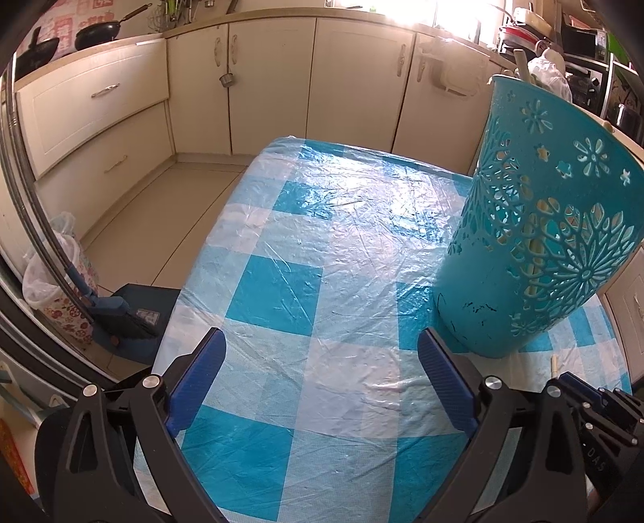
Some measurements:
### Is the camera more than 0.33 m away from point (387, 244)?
no

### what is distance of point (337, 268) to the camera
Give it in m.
About 0.183 m.

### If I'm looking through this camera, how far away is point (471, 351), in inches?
About 5.6 in from the camera.

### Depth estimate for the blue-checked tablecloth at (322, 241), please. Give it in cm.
20.0 cm, roughly.

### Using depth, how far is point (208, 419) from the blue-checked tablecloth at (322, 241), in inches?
About 6.0 in apart.

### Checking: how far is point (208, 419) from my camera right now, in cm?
10.0 cm or so.

